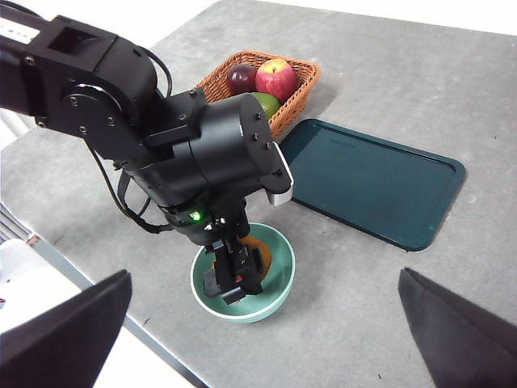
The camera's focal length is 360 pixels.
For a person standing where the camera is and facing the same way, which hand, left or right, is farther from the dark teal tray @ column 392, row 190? Left.
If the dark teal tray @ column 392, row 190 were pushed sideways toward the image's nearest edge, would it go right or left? Right.
